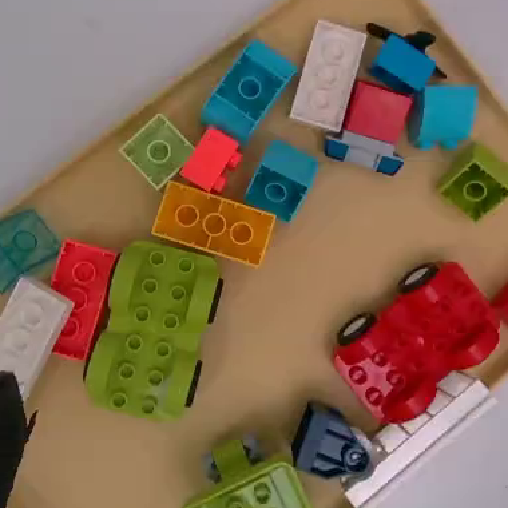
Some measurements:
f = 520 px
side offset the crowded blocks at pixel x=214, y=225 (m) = left: 0.04
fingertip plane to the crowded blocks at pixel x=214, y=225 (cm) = 19
